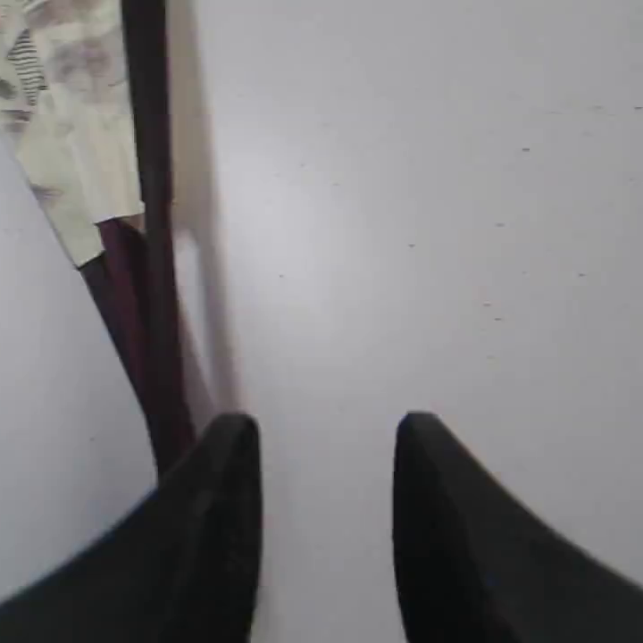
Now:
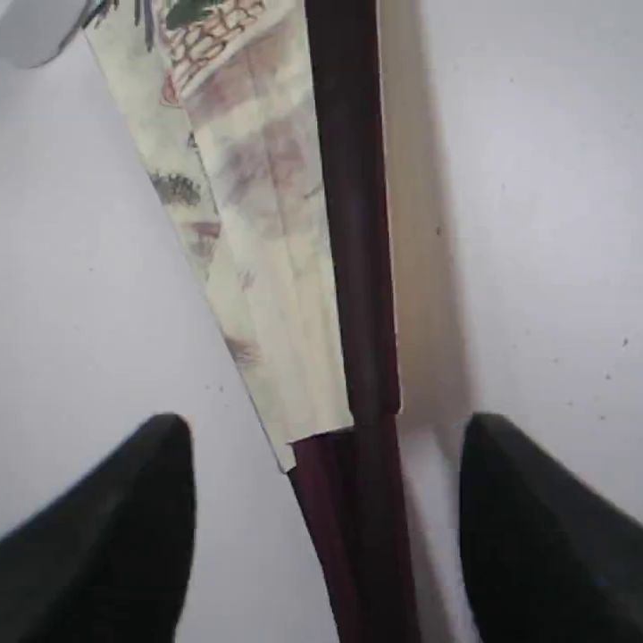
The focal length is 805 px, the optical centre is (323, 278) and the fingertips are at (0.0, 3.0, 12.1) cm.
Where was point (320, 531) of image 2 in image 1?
[114, 292]
